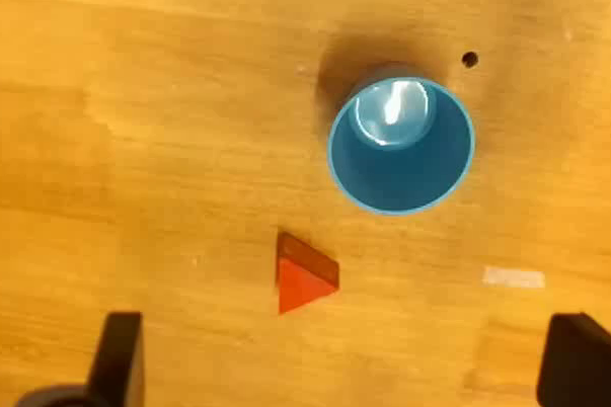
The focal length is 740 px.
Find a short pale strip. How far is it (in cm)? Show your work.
Position in the image: (513, 278)
Opposite edges: (482, 276), (544, 280)
Apparent span = √((544 - 482)² + (280 - 276)²) = 62 px
Real span ≈ 4.2 cm
Distance from the camera = focal length × real span / apparent span = 740 × 4.2 / 62 = 50.1 cm
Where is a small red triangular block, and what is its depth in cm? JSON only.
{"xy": [304, 276], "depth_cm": 50.6}
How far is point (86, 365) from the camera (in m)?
0.621
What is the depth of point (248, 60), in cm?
48.6
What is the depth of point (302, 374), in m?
0.587
